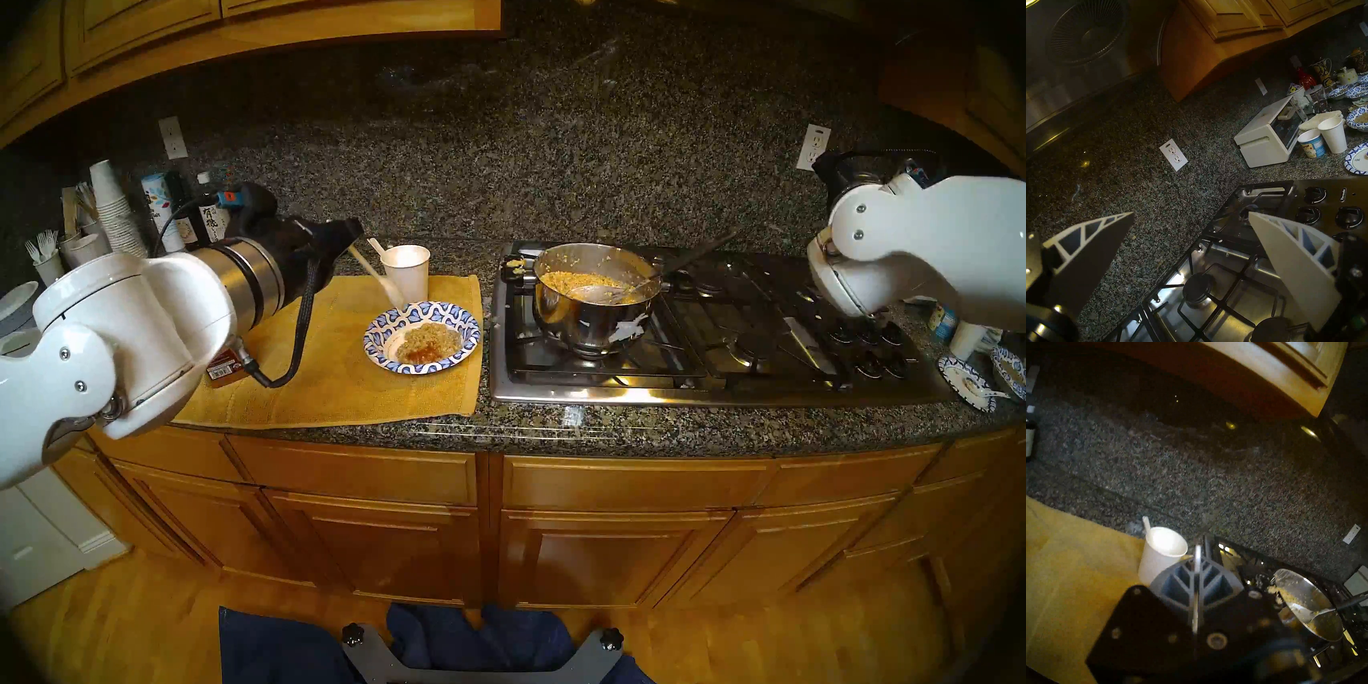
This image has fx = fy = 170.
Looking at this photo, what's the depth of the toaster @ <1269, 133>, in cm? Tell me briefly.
The toaster @ <1269, 133> sits about 66.7 cm away.
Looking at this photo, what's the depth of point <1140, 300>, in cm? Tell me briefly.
Point <1140, 300> sits about 50.6 cm away.
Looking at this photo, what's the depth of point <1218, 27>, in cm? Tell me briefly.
Point <1218, 27> sits about 43.6 cm away.
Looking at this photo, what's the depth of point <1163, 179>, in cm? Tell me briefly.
Point <1163, 179> sits about 60.8 cm away.
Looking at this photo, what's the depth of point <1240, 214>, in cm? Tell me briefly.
Point <1240, 214> sits about 58.0 cm away.
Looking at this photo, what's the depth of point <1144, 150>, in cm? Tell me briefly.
Point <1144, 150> sits about 58.3 cm away.
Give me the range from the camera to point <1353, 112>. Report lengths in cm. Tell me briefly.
It's about 57.0 cm away.
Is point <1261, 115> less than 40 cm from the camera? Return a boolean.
false
